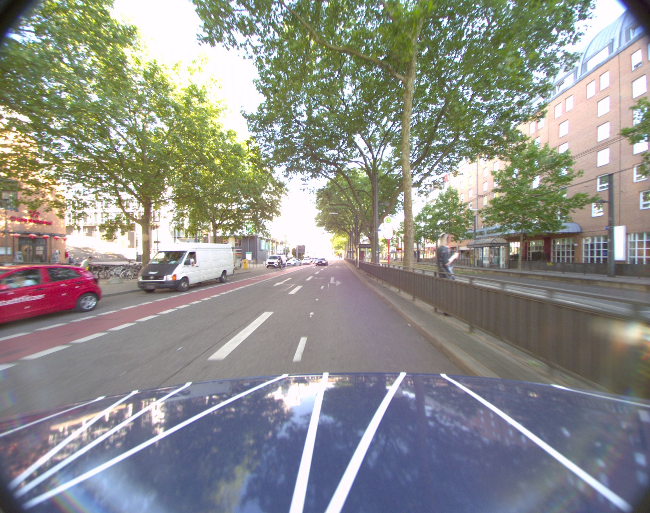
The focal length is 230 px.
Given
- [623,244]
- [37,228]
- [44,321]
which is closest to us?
[44,321]

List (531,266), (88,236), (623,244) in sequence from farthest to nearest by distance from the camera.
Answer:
(88,236), (623,244), (531,266)

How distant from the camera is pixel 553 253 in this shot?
3104cm

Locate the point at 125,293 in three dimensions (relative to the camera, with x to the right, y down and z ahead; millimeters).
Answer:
(-9527, 1649, 10821)

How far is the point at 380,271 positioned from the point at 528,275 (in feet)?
41.3

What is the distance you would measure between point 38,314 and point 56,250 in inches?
1401

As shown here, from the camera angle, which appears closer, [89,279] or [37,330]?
[37,330]

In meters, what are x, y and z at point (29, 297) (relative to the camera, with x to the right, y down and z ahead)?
(-7.29, 0.94, 5.61)

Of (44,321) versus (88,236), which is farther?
(88,236)

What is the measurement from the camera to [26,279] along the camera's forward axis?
18.9 ft

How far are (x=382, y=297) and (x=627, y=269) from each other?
16.4 m

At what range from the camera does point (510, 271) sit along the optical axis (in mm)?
18145

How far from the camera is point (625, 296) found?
908 cm

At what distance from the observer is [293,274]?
73.4 ft

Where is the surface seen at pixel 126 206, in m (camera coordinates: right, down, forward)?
(-17.70, -4.67, 20.21)

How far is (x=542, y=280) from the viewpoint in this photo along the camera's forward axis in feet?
49.3

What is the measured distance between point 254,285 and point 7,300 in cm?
905

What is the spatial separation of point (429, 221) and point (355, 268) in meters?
25.2

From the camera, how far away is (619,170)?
2352cm

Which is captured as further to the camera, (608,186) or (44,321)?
(608,186)

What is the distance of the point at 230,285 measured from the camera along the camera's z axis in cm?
1392

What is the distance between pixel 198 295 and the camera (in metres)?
10.5

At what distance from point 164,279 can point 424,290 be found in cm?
1071
